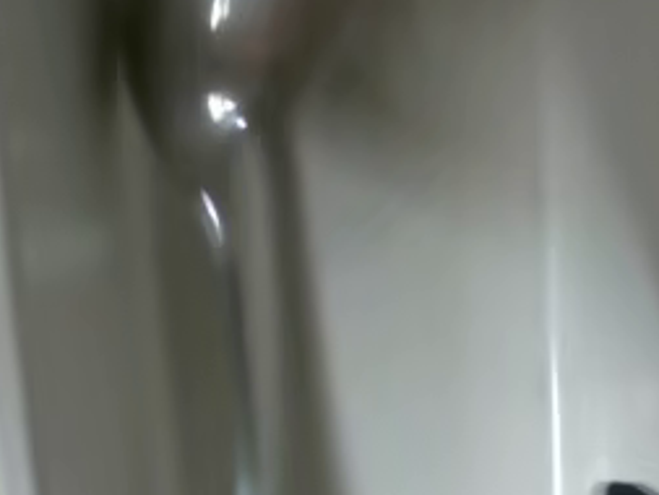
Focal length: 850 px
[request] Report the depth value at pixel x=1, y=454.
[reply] Approx. 16.2 centimetres
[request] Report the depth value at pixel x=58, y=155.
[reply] Approx. 15.4 centimetres
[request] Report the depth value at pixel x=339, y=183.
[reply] Approx. 16.0 centimetres
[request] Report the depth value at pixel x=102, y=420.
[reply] Approx. 16.2 centimetres
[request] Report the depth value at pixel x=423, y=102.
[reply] Approx. 15.7 centimetres
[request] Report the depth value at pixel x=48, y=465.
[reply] Approx. 16.0 centimetres
